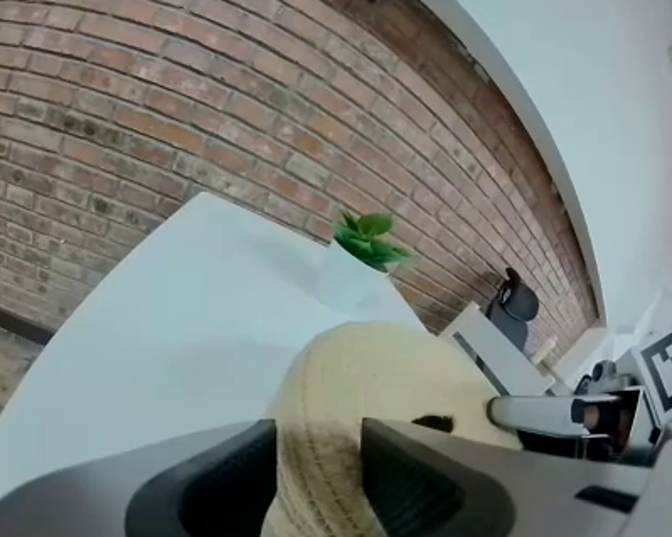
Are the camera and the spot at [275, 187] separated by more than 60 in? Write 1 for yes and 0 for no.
0
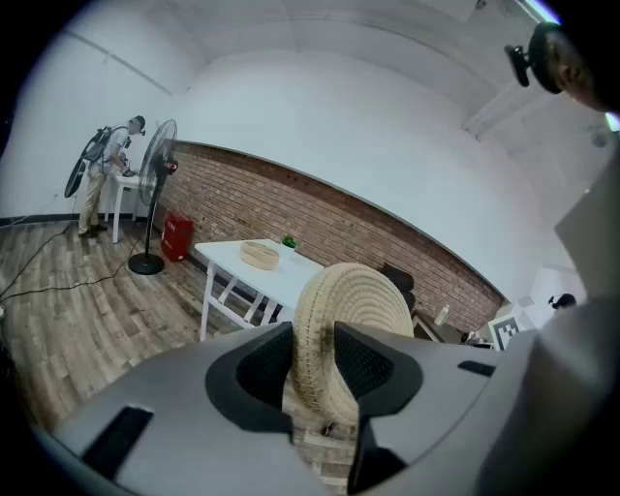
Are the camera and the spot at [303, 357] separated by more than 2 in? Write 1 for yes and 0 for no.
1
